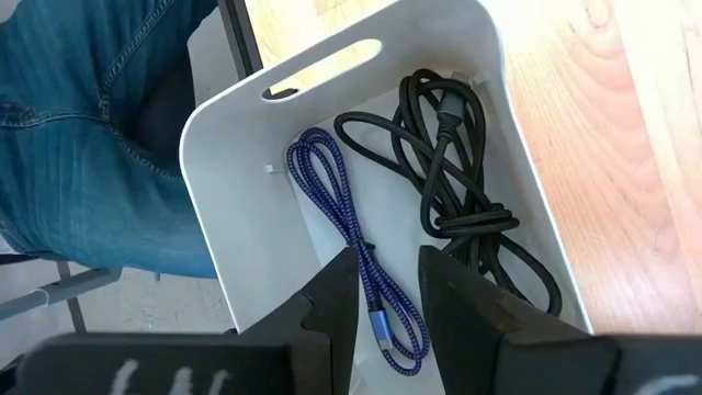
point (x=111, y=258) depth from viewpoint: 51.2 centimeters
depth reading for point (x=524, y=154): 13.0 centimeters
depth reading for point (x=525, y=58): 17.6 centimeters
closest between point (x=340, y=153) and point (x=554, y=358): point (x=554, y=358)
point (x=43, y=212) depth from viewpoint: 52.3 centimeters
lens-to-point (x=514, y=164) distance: 16.2 centimeters
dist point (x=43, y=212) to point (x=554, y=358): 68.3 centimeters
